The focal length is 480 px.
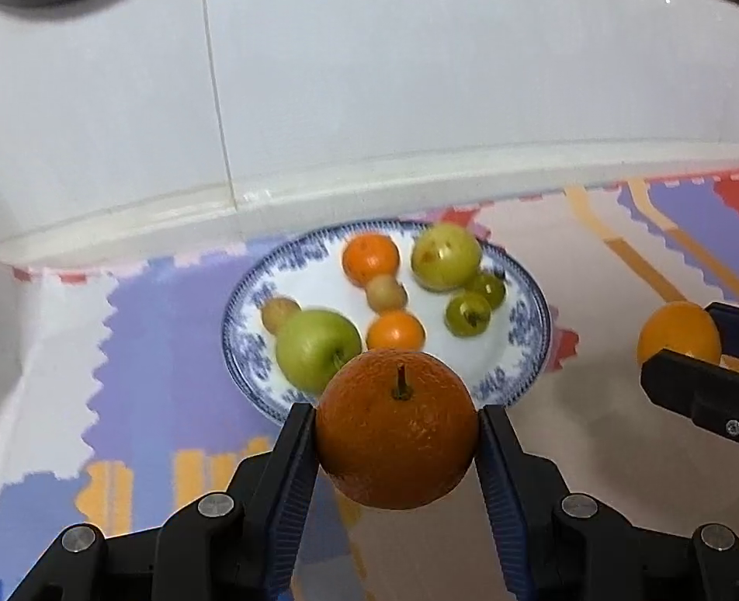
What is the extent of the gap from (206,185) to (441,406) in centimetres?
32.7

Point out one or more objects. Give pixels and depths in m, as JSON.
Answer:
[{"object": "yellow-green apple", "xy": [445, 256], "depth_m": 0.316}, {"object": "green apple", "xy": [317, 347], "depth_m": 0.253}, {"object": "blue-patterned plate", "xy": [246, 303], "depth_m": 0.330}, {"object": "stem", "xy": [402, 389], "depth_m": 0.099}]

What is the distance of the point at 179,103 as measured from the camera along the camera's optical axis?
0.319 m

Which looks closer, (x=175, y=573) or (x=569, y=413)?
(x=175, y=573)

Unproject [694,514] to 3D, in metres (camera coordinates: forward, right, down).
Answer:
(0.194, 0.173, 0.117)

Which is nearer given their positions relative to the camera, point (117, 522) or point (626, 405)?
point (117, 522)

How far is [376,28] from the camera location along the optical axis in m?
0.320

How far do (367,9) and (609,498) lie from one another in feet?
1.181

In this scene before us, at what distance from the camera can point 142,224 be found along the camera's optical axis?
14.23 inches

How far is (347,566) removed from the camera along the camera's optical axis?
197 mm

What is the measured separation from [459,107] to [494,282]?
0.166 m

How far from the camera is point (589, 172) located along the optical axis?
1.430 feet

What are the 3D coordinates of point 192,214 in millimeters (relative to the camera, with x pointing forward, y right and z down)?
(369, -146, -70)

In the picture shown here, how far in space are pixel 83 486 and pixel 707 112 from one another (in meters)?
0.701

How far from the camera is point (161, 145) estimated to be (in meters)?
0.335

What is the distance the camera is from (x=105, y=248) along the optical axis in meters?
0.357

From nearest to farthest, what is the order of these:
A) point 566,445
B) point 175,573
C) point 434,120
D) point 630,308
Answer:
point 175,573, point 566,445, point 630,308, point 434,120

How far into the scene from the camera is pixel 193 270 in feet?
1.214
